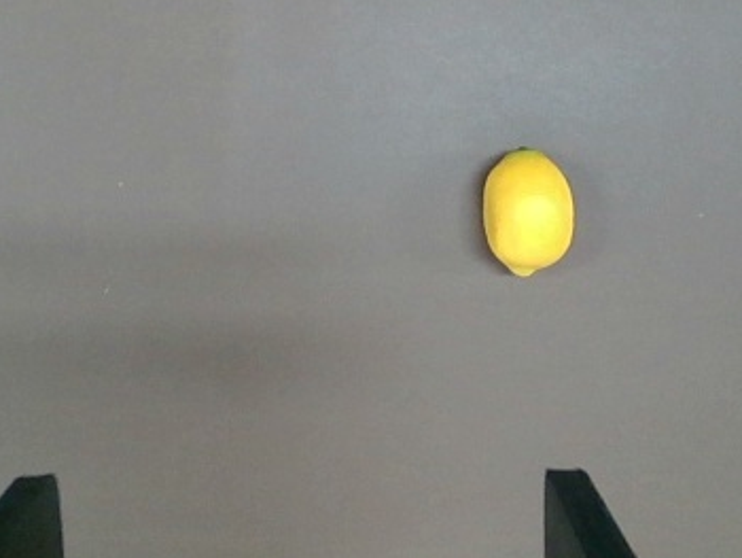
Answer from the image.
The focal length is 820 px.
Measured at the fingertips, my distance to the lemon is 17 in.
